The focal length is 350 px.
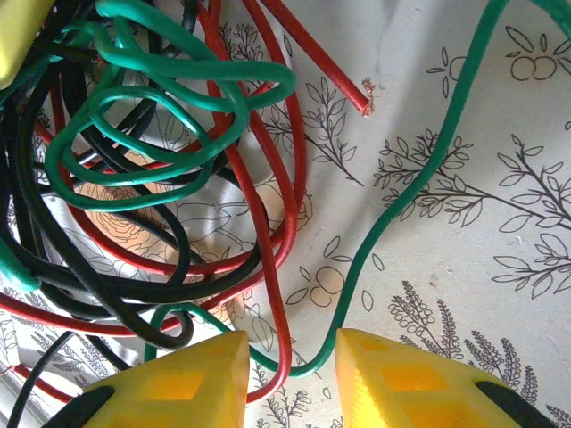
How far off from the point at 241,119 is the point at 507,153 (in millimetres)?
63

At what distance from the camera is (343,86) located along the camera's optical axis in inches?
3.50

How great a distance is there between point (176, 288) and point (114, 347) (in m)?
0.074

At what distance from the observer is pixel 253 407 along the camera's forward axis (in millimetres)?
120

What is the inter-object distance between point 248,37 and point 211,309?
3.35 inches

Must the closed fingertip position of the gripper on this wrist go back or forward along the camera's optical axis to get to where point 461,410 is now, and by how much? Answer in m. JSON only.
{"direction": "back", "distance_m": 0.036}

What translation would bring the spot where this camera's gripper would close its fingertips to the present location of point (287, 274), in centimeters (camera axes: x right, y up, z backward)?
(-0.1, 1.7, -1.3)

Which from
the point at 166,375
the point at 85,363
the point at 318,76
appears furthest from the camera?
the point at 85,363

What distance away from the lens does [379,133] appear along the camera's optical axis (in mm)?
90

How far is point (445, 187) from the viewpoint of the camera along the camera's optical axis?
0.288ft

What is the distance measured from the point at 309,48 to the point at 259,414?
0.385 ft

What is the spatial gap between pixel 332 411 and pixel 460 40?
0.366 ft

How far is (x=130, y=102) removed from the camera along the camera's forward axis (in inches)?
4.30

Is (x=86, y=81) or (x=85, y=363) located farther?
(x=85, y=363)

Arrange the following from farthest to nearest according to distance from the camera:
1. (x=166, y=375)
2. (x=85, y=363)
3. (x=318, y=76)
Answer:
(x=85, y=363), (x=318, y=76), (x=166, y=375)

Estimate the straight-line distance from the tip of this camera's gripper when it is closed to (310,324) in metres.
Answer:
0.015

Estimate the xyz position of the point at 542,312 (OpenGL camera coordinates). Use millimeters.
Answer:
(64, -25, -87)

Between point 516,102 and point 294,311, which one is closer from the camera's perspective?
point 516,102

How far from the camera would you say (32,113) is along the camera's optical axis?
0.299ft

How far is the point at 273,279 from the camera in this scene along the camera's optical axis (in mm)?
96

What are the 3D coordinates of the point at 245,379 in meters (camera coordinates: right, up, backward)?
(-0.011, -0.043, -0.091)

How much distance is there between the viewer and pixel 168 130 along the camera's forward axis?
0.355ft

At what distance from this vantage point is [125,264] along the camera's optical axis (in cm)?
12.4

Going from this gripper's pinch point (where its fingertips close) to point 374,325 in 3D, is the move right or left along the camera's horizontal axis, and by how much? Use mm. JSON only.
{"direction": "right", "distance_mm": 24}

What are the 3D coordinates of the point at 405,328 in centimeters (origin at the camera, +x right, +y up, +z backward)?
(3.3, -3.3, -9.8)

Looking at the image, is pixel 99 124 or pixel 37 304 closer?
pixel 99 124

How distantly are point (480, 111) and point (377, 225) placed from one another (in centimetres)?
3.7
